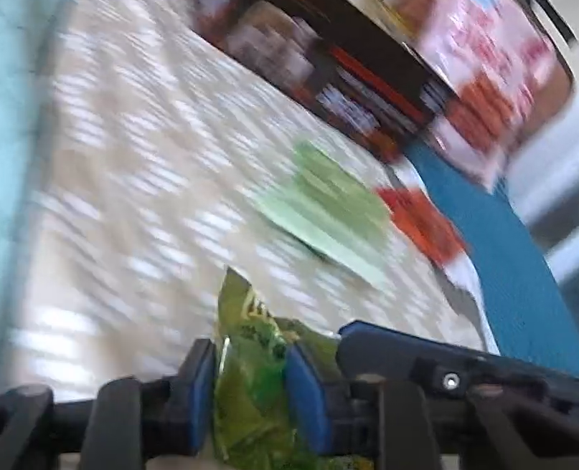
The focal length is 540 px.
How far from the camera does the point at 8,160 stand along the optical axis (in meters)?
0.146

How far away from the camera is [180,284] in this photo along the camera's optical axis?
0.178 metres

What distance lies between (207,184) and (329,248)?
0.061 m

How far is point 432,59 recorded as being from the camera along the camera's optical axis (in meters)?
0.548

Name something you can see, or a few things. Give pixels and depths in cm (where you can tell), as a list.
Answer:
- black box [333, 60]: 36.8 cm
- cream patterned cloth [147, 182]: 19.8 cm
- flat light-green packet [330, 218]: 23.9 cm
- red packet [423, 221]: 37.8 cm
- small green snack packet [258, 393]
- blue cloth [499, 253]

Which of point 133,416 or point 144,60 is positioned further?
point 144,60

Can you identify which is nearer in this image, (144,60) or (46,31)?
(46,31)

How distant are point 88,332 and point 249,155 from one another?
0.162 m

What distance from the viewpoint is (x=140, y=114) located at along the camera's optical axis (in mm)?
224

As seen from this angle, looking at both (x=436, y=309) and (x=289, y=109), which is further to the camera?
(x=289, y=109)

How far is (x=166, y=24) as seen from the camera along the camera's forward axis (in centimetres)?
31.8

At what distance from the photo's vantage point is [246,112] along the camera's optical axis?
0.307 m

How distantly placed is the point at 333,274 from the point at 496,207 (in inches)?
17.12

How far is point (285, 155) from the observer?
303mm

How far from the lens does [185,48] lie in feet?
1.020

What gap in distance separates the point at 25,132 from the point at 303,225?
12.5 cm

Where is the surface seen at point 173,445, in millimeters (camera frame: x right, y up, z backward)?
(-21, -39, -93)

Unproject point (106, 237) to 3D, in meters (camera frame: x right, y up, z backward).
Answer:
(-0.055, -0.001, -0.156)
